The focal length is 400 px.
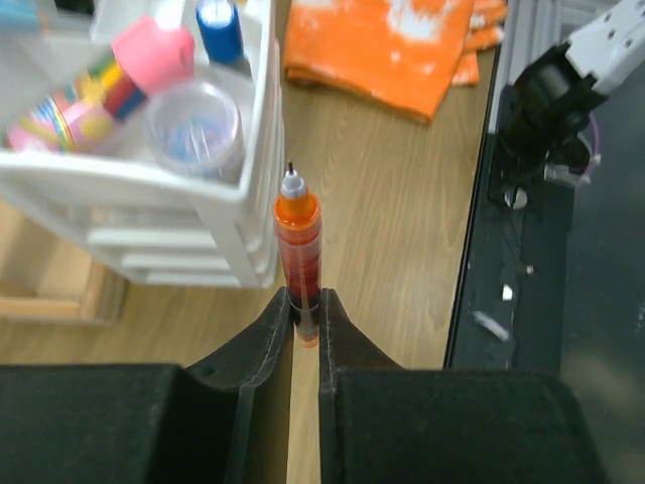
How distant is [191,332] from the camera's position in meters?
0.45

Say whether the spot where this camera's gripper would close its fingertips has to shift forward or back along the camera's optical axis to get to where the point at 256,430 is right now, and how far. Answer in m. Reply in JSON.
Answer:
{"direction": "back", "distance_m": 0.095}

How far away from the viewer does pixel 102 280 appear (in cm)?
40.9

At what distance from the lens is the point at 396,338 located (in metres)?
0.46

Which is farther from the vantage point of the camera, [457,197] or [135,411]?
[457,197]

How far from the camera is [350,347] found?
88 millimetres

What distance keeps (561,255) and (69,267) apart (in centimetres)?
60.4

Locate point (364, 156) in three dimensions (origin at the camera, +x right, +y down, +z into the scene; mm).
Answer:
(53, -122, 534)

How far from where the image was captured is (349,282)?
1.559ft

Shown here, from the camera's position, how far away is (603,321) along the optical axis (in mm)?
472

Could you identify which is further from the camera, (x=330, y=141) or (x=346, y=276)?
(x=330, y=141)

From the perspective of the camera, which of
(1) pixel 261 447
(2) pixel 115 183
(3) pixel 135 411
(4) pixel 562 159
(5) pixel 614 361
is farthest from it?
(4) pixel 562 159

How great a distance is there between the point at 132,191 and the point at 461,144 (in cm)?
44.7

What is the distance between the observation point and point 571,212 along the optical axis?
20.43 inches

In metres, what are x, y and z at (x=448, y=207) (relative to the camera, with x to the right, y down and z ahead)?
(0.162, -0.052, 0.515)

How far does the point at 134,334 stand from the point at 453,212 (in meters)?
0.41

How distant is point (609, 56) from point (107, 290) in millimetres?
560

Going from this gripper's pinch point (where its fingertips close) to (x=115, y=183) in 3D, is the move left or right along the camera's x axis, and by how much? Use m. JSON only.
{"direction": "left", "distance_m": 0.118}

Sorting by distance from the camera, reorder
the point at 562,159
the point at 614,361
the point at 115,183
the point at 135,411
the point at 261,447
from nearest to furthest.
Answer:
the point at 135,411
the point at 261,447
the point at 115,183
the point at 614,361
the point at 562,159

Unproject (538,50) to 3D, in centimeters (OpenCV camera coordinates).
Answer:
(33.4, -30.7, 61.1)

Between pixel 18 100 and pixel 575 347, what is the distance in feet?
1.90

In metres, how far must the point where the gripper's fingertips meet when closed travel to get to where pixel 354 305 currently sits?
0.32

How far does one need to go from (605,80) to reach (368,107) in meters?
0.28

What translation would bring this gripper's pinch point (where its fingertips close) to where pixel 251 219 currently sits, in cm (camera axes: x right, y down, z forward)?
(-5.0, -4.0, 15.3)

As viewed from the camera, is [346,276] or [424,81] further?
[424,81]

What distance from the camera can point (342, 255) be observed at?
486mm

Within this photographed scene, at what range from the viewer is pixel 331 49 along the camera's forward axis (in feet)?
1.80
